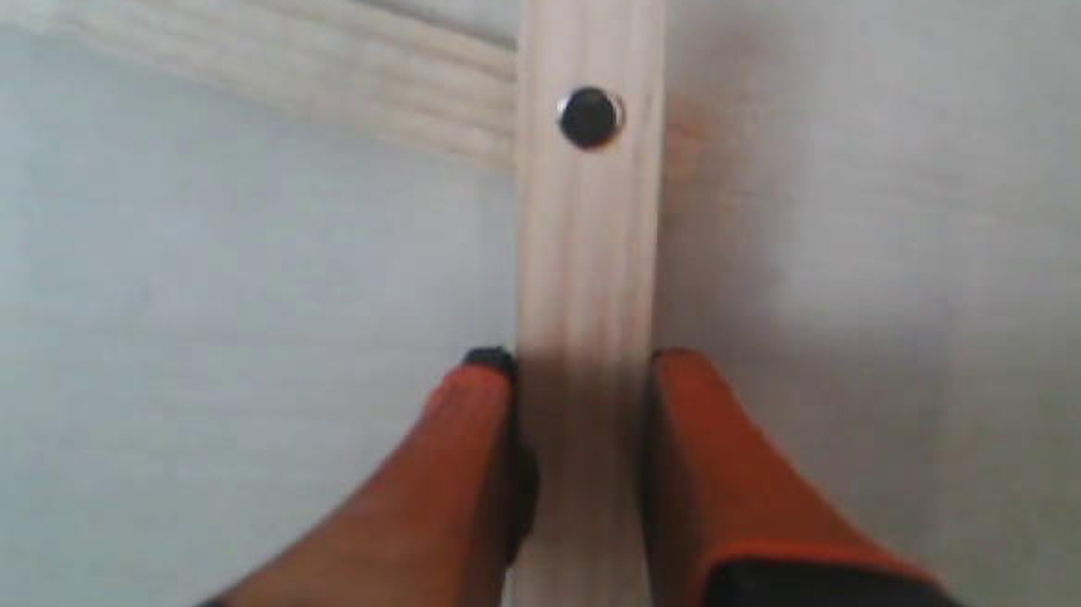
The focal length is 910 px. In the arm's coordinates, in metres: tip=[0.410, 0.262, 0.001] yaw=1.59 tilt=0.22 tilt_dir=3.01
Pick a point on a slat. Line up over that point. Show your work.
Slat: at (595, 26)
Going straight down, the gripper lands at: (580, 374)
Offset right in the image ≈ 0.000 m
Offset up in the image ≈ 0.050 m
Image right, in the arm's axes = (cos(yaw), sin(yaw)) = (cos(1.59), sin(1.59)) = (-0.019, 1.000)
Image up, in the arm's axes = (-sin(yaw), cos(yaw)) = (-1.000, -0.019)
Move = offset right * image right + offset up * image up = 0.000 * (-0.019, 1.000) + 0.050 * (-1.000, -0.019) = (-0.050, -0.001) m
New position = tip + move = (0.410, 0.262) + (-0.050, -0.001) = (0.360, 0.261) m
Distance to move = sqrt((-0.050)^2 + (-0.001)^2) = 0.050 m
Lined up to begin with (within 0.02 m)? 0.050 >= 0.02, so no
